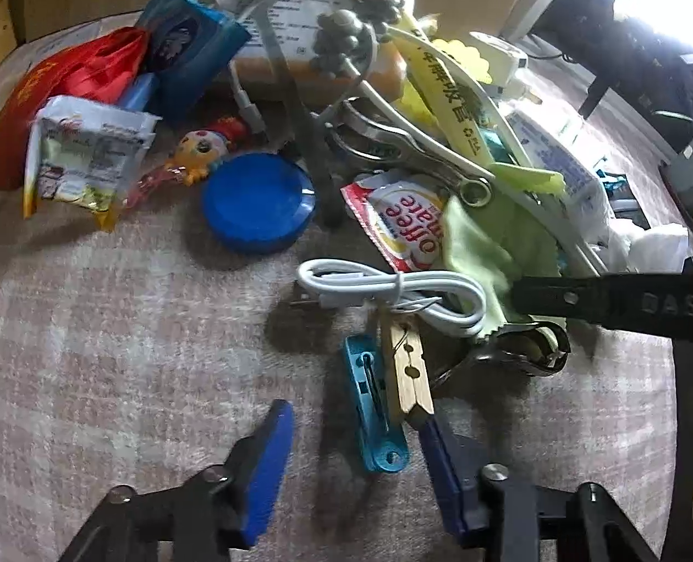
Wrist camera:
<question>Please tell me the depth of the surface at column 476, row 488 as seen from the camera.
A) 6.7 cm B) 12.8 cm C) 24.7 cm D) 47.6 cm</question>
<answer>A)</answer>
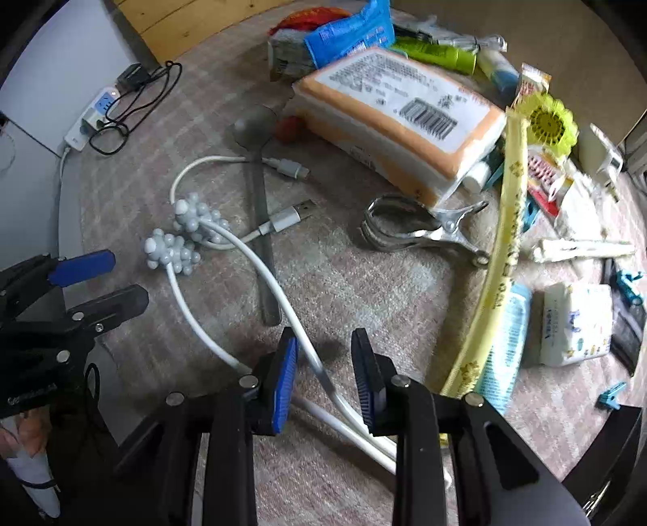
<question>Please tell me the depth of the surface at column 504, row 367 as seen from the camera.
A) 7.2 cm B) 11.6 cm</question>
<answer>B)</answer>
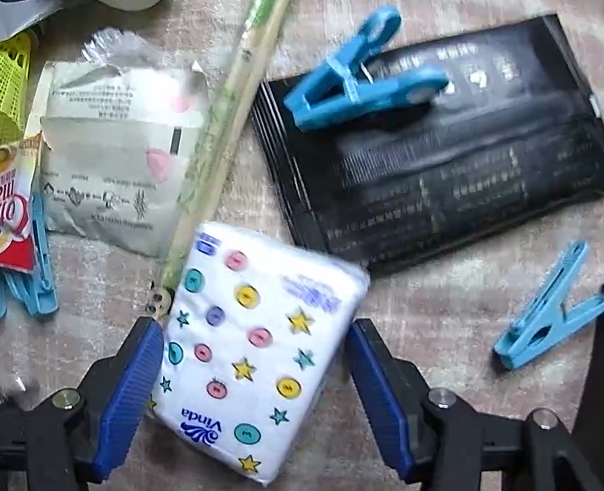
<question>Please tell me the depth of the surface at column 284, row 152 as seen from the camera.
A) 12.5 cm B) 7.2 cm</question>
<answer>A)</answer>
